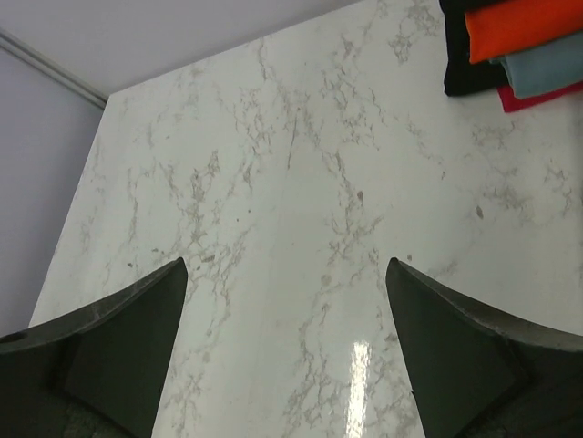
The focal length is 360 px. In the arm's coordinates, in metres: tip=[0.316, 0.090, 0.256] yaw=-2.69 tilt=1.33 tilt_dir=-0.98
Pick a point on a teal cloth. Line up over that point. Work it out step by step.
Teal cloth: at (549, 67)
Going straight down, the gripper lands at: (420, 331)
Error right in the image ≈ 0.151 m
Error up in the image ≈ 0.189 m
Image right, in the arm's axes = (cos(yaw), sin(yaw)) = (cos(-2.69), sin(-2.69)) = (-0.900, -0.436)
Image up, in the arm's axes = (-sin(yaw), cos(yaw)) = (0.436, -0.900)
Move = error right × image right + error up × image up = 0.151 × (-0.900, -0.436) + 0.189 × (0.436, -0.900) = (-0.053, -0.236) m
Target = tip + move = (0.316, 0.090) + (-0.053, -0.236) = (0.263, -0.146) m
Length of the move = √((-0.053)² + (-0.236)²) = 0.242 m
Lined up before the move (within 0.02 m)? 0.242 ≥ 0.02, so no
